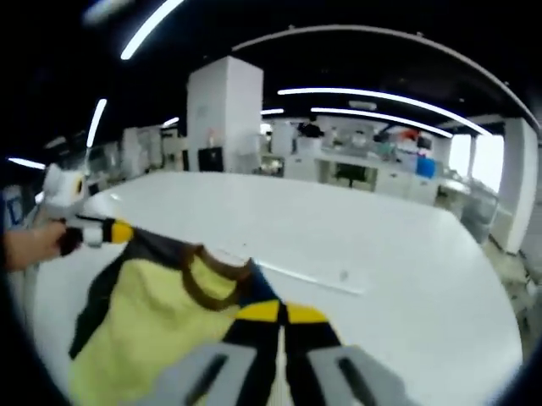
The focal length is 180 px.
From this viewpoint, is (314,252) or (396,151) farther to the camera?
(396,151)

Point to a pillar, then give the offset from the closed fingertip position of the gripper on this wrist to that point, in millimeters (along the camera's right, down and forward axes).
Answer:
(222, 118), offset (-861, -1579, 2164)

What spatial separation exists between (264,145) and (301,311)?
2.630 m

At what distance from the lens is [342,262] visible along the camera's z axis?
30.9 cm

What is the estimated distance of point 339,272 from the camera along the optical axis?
28.4 cm

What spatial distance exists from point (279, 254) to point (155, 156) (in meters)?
6.627

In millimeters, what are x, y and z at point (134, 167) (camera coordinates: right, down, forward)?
(-4707, -1706, 4210)

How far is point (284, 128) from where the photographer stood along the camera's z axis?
6.912 feet

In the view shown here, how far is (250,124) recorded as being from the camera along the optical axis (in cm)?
277.7

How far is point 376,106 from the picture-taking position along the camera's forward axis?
445.6 cm

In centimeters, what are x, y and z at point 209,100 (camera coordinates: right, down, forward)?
(-110.8, -192.1, 224.0)

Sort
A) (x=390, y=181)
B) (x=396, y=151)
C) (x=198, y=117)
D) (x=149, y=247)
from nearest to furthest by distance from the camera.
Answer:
1. (x=149, y=247)
2. (x=390, y=181)
3. (x=198, y=117)
4. (x=396, y=151)

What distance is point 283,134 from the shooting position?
2139 millimetres

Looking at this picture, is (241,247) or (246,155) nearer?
(241,247)

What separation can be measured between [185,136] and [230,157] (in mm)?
1138

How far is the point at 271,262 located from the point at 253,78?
11.330 feet

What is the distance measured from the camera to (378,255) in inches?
12.69

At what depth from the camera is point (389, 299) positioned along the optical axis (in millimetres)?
218
